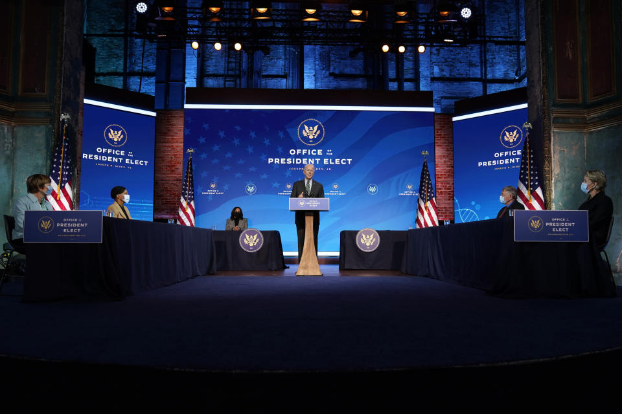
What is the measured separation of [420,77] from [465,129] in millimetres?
2470

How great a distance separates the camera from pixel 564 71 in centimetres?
638

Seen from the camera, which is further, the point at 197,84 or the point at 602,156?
the point at 197,84

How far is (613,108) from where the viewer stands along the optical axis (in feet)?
19.6

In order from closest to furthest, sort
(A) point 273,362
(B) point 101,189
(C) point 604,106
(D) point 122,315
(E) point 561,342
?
(A) point 273,362 < (E) point 561,342 < (D) point 122,315 < (C) point 604,106 < (B) point 101,189

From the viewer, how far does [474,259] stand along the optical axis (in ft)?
15.5

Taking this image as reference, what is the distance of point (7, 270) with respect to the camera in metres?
4.11

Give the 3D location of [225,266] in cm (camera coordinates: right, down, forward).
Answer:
(-147, 103, 736)

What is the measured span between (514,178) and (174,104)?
8.85m

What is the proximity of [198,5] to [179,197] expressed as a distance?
19.1 ft

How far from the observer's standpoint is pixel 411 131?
10.9 metres

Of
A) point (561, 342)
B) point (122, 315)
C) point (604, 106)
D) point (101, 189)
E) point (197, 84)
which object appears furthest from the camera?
point (197, 84)

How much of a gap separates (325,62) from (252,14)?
3.79 m

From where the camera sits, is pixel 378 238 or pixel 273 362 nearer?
pixel 273 362

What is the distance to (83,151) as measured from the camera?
379 inches

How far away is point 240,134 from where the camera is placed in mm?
10688

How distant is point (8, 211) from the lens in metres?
6.19

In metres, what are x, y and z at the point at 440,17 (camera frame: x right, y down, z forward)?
(2.95, -4.34, 9.75)

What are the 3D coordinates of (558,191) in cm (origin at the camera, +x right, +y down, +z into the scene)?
(362, -22, 624)

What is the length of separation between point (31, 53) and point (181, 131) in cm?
489

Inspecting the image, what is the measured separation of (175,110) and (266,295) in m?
8.65

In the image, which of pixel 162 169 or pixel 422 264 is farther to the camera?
pixel 162 169

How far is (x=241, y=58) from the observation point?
1238 centimetres
